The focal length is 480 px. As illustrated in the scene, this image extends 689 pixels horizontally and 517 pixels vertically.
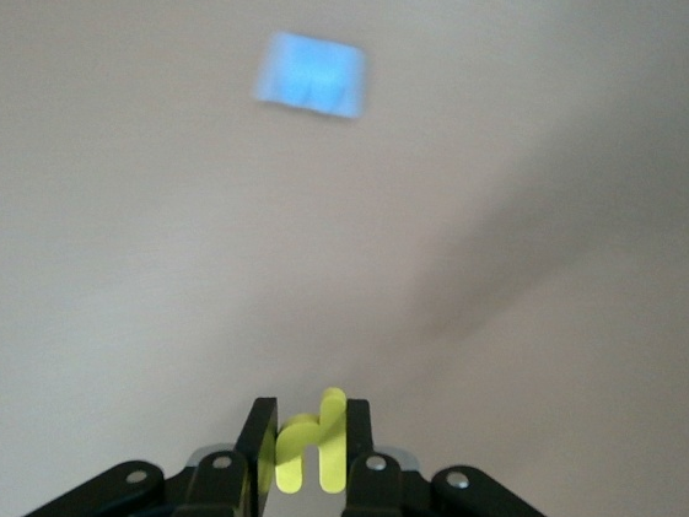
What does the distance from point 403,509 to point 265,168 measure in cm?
17.3

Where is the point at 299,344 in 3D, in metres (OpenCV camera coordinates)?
(-0.024, 0.046, 0.254)

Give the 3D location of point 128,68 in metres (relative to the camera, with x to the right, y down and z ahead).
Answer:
(-0.108, -0.095, 0.235)

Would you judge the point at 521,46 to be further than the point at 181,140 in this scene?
No

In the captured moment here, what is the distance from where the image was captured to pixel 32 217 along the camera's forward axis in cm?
26.0

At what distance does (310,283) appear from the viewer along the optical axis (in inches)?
9.67

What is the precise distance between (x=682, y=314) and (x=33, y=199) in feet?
1.104

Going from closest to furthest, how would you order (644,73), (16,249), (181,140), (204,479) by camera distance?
(204,479)
(644,73)
(181,140)
(16,249)

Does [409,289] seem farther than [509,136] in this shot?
Yes

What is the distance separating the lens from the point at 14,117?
24.9 cm

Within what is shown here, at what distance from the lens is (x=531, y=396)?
0.793ft

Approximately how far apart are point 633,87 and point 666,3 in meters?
0.034

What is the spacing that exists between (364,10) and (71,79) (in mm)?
152

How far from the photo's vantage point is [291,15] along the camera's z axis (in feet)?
0.718

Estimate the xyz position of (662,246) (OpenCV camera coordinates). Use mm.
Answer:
(146, -6, 218)

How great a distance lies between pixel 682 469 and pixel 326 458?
20.4 cm

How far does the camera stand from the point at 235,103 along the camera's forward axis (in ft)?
0.758

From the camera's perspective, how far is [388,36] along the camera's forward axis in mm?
215

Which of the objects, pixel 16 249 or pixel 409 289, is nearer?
pixel 409 289

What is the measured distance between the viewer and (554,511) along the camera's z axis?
0.834 feet

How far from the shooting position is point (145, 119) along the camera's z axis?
239mm

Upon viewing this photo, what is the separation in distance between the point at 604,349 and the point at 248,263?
0.599ft

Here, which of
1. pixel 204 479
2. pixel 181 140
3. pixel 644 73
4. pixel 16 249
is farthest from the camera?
pixel 16 249
